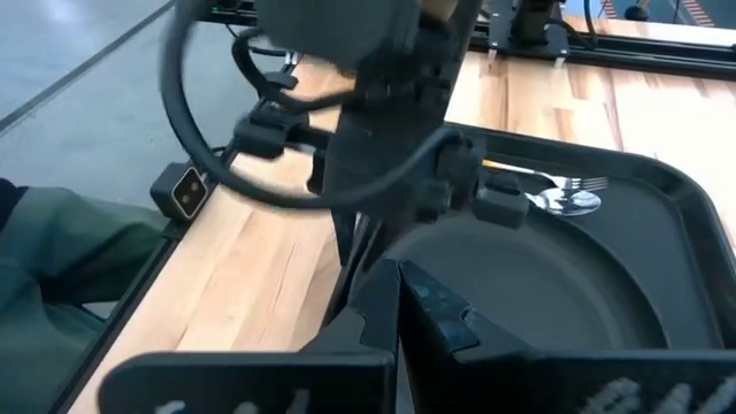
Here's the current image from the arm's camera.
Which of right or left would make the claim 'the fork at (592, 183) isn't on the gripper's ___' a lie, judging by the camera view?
right
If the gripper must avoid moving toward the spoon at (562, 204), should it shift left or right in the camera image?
left
